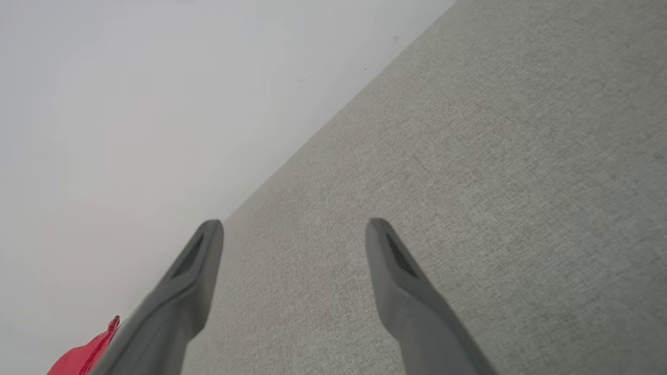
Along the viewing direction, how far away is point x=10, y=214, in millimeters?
Approx. 611mm
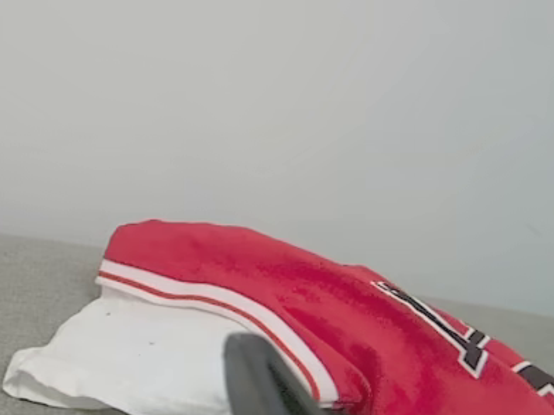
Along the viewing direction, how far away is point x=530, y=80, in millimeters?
Approx. 688mm
